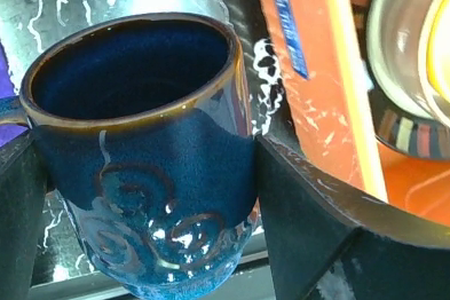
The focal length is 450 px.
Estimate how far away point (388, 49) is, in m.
0.323
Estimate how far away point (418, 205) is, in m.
0.381
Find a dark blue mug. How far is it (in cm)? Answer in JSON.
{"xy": [137, 162], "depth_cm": 10.5}
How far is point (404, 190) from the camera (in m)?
0.397
